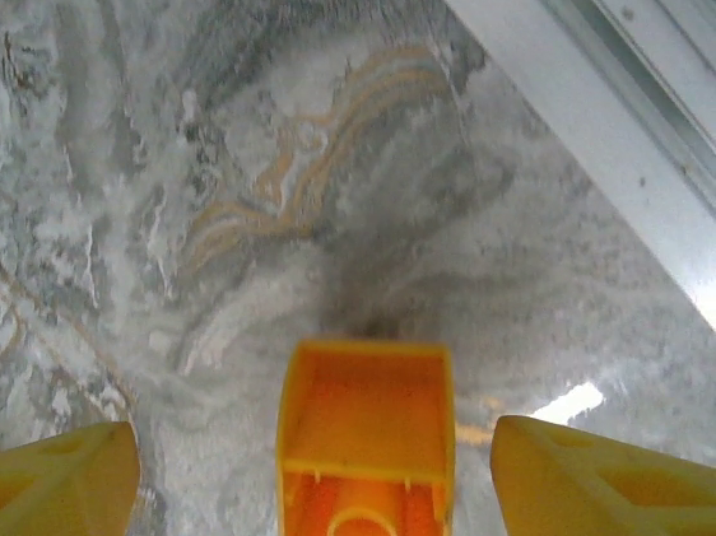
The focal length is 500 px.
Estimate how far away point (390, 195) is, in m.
0.119
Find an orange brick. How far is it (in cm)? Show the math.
Location: (366, 452)
Edges: (277, 450), (454, 450)
Size in the image = 454 − 277 = 177 px
True size ≈ 3.2 cm
Depth = focal length × true size ÷ size in the image = 500 × 3.2 ÷ 177 = 9.0 cm
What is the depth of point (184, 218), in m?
0.130
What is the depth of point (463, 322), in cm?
12.2
